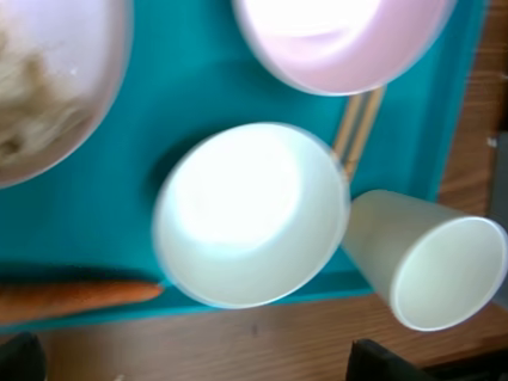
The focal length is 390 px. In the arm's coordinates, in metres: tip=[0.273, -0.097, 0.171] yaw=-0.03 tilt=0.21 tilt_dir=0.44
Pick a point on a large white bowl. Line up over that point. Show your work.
Large white bowl: at (80, 30)
Spot straight below the gripper: (146, 174)
Offset right in the picture ≈ -0.034 m
Offset up in the picture ≈ 0.086 m
Picture right, in the arm's axes = (cos(yaw), sin(yaw)) = (cos(-0.03), sin(-0.03)) = (1.000, -0.030)
Picture up, in the arm's axes = (-sin(yaw), cos(yaw)) = (0.030, 1.000)
Move = offset right * picture right + offset up * picture up = -0.034 * (1.000, -0.030) + 0.086 * (0.030, 1.000) = (-0.031, 0.087) m
Goal = tip + move = (0.273, -0.097) + (-0.031, 0.087) = (0.242, -0.010) m
Distance to move = sqrt((-0.031)^2 + 0.087^2) = 0.092 m
Lined up before the move (within 0.02 m)? 0.092 >= 0.02, so no
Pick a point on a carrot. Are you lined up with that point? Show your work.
Carrot: at (2, 303)
Spot straight below the gripper: (146, 174)
Offset right in the picture ≈ -0.095 m
Offset up in the picture ≈ -0.074 m
Picture right, in the arm's axes = (cos(yaw), sin(yaw)) = (cos(-0.03), sin(-0.03)) = (1.000, -0.030)
Picture up, in the arm's axes = (-sin(yaw), cos(yaw)) = (0.030, 1.000)
Move = offset right * picture right + offset up * picture up = -0.095 * (1.000, -0.030) + (-0.074) * (0.030, 1.000) = (-0.097, -0.071) m
Goal = tip + move = (0.273, -0.097) + (-0.097, -0.071) = (0.176, -0.168) m
Distance to move = sqrt((-0.097)^2 + (-0.071)^2) = 0.120 m
Lined up (within 0.02 m)? 0.120 >= 0.02, so no
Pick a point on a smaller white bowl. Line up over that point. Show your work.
Smaller white bowl: at (252, 209)
Spot straight below the gripper: (146, 174)
Offset right in the picture ≈ 0.074 m
Offset up in the picture ≈ -0.027 m
Picture right, in the arm's axes = (cos(yaw), sin(yaw)) = (cos(-0.03), sin(-0.03)) = (1.000, -0.030)
Picture up, in the arm's axes = (-sin(yaw), cos(yaw)) = (0.030, 1.000)
Move = offset right * picture right + offset up * picture up = 0.074 * (1.000, -0.030) + (-0.027) * (0.030, 1.000) = (0.073, -0.029) m
Goal = tip + move = (0.273, -0.097) + (0.073, -0.029) = (0.346, -0.126) m
Distance to move = sqrt(0.073^2 + (-0.029)^2) = 0.079 m
Lined up before the move (within 0.02 m)? 0.079 >= 0.02, so no
